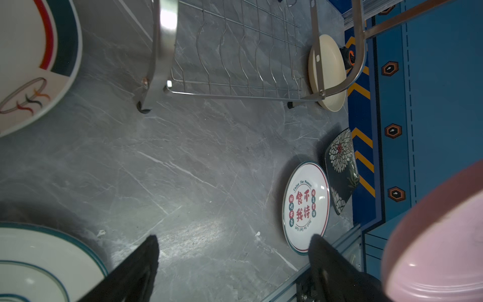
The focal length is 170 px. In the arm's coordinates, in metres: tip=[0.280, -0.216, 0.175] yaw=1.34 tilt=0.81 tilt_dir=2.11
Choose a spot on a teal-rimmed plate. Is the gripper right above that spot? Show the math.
Teal-rimmed plate: at (51, 267)
Going straight down, the gripper lands at: (159, 196)
Gap right in the picture ≈ -0.097 m
Gap up in the picture ≈ -0.054 m
Picture right, in the arm's axes = (cos(yaw), sin(yaw)) = (cos(1.34), sin(1.34)) = (0.229, 0.973)
Picture up, in the arm's axes = (-sin(yaw), cos(yaw)) = (-0.973, 0.229)
Move = gap right * picture right + gap up * picture up = -0.097 * (0.229, 0.973) + (-0.054) * (-0.973, 0.229) = (0.030, -0.107) m
Target = tip + move = (0.280, -0.216) + (0.030, -0.107) = (0.310, -0.323) m
Distance to move = sqrt(0.030^2 + (-0.107)^2) = 0.111 m
Lined up (within 0.02 m)? 0.111 >= 0.02, so no
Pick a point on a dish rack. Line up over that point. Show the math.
Dish rack: at (225, 61)
Going straight down, the gripper lands at: (159, 196)
Gap right in the picture ≈ 0.101 m
Gap up in the picture ≈ 0.205 m
Picture right, in the arm's axes = (cos(yaw), sin(yaw)) = (cos(1.34), sin(1.34)) = (0.229, 0.973)
Picture up, in the arm's axes = (-sin(yaw), cos(yaw)) = (-0.973, 0.229)
Move = gap right * picture right + gap up * picture up = 0.101 * (0.229, 0.973) + 0.205 * (-0.973, 0.229) = (-0.176, 0.145) m
Target = tip + move = (0.280, -0.216) + (-0.176, 0.145) = (0.104, -0.071) m
Distance to move = sqrt((-0.176)^2 + 0.145^2) = 0.228 m
Lined up before the move (within 0.02 m)? 0.228 >= 0.02, so no
